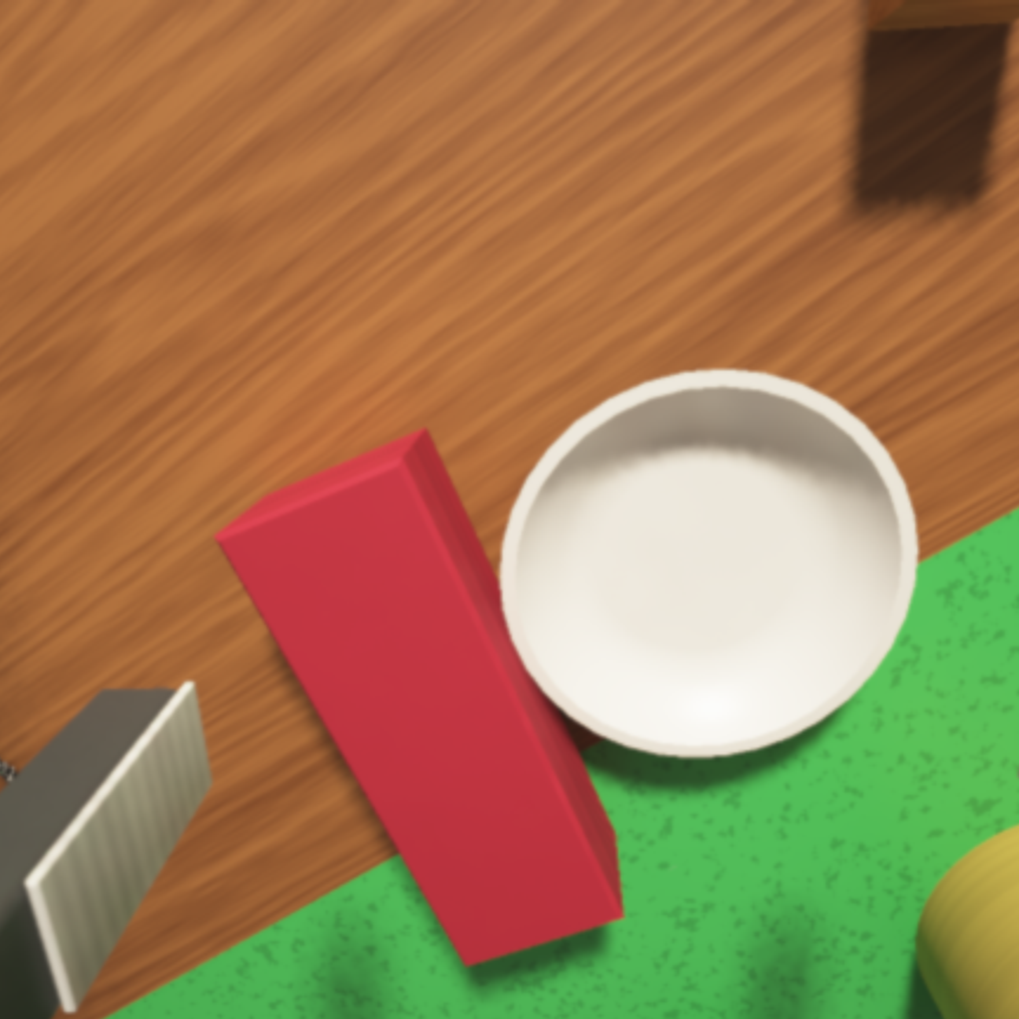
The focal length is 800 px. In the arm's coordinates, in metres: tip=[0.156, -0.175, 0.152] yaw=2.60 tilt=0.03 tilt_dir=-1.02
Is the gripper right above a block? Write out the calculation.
Block: at (430, 697)
Going straight down, the gripper lands at: (590, 520)
Gap right in the image: about -0.033 m
Gap up in the image: about -0.029 m
Image right, in the arm's axes = (cos(yaw), sin(yaw)) = (cos(2.60), sin(2.60)) = (-0.857, 0.516)
Image up, in the arm's axes = (-sin(yaw), cos(yaw)) = (-0.516, -0.857)
Move = gap right * image right + gap up * image up = -0.033 * (-0.857, 0.516) + (-0.029) * (-0.516, -0.857) = (0.043, 0.008) m
Goal = tip + move = (0.156, -0.175) + (0.043, 0.008) = (0.199, -0.167) m
Length of the move = sqrt(0.043^2 + 0.008^2) = 0.044 m
Lined up (within 0.02 m)? 0.044 >= 0.02, so no
